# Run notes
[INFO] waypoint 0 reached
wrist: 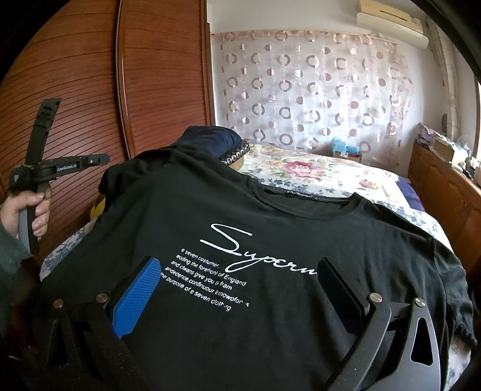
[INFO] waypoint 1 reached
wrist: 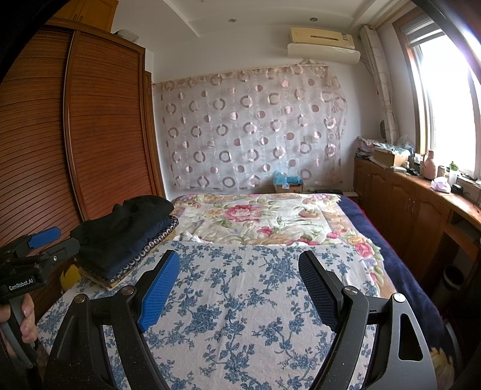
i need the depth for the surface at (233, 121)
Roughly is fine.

1.9 metres.

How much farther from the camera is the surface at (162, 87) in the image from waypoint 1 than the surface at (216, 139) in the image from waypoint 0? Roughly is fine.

1.4 metres.

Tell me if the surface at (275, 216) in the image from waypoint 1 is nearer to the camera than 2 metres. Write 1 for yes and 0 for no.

1

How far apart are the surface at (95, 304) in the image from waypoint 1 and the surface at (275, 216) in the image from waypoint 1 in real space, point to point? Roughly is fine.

1.2 metres.

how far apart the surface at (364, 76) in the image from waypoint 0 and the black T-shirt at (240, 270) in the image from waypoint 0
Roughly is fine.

2.1 metres.

